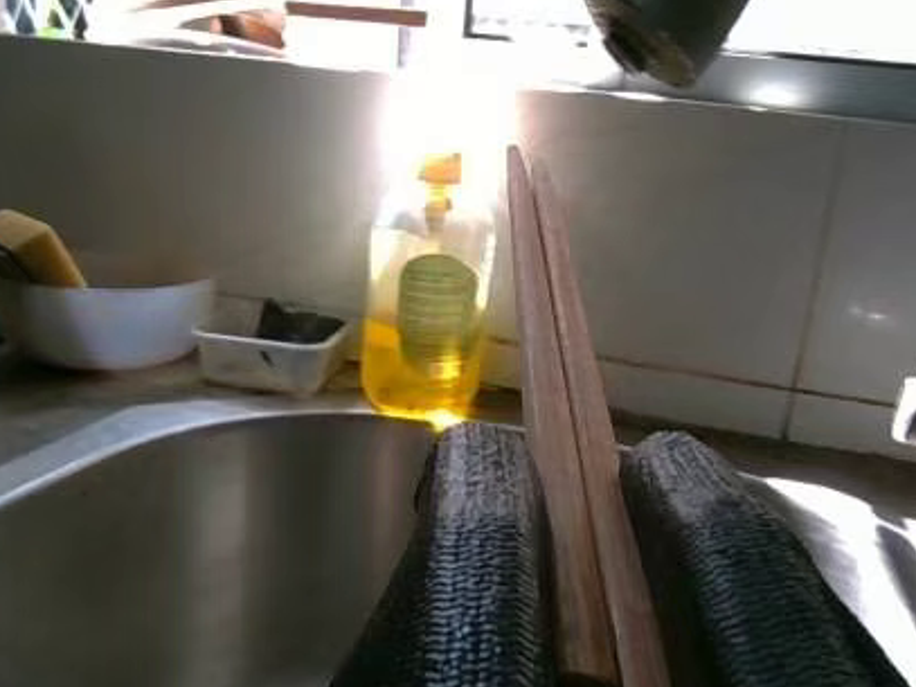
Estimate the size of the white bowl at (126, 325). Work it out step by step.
Real size ≈ 10.7 cm
Endpoints: (1, 325), (196, 325)
Size in the image = 196 - 1 = 195 px
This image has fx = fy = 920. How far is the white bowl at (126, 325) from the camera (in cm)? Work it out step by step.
Depth = focal length · real size / size in the image = 920 · 10.7 / 195 = 50.5 cm
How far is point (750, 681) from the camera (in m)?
0.062
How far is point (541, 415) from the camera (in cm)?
10.9
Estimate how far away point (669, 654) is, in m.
0.075
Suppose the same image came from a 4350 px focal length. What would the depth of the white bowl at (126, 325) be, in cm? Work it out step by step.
Depth = focal length · real size / size in the image = 4350 · 10.7 / 195 = 238.7 cm
